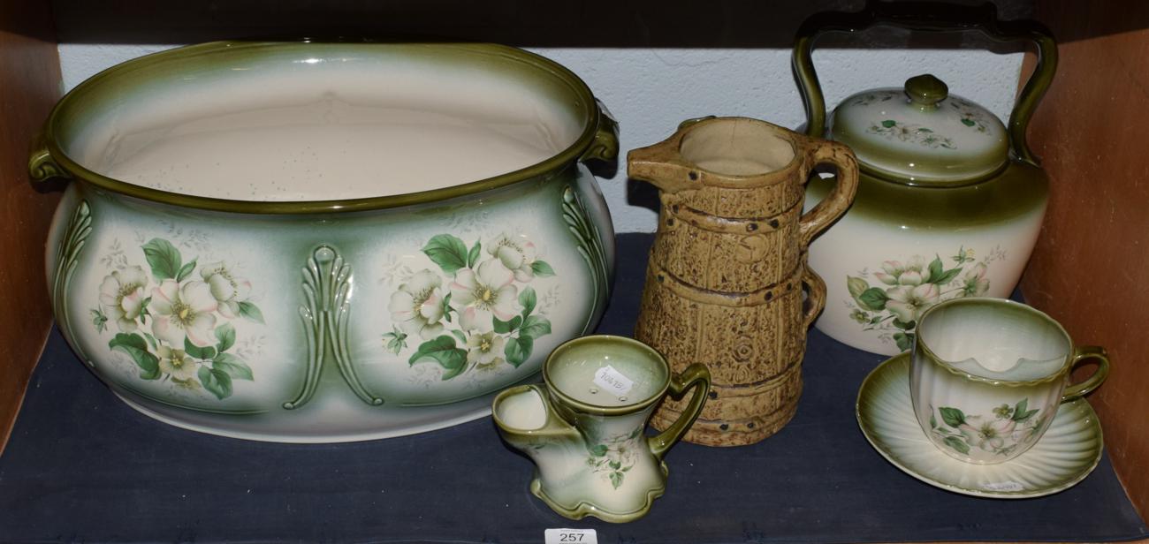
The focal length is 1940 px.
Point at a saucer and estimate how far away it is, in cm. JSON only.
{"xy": [969, 478], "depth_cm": 139.4}
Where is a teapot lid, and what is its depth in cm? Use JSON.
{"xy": [922, 133], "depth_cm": 146.8}
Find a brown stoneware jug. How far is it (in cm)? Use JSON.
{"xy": [735, 267], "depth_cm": 136.4}
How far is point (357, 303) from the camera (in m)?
1.336
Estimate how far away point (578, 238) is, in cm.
140.0
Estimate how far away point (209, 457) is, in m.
1.416
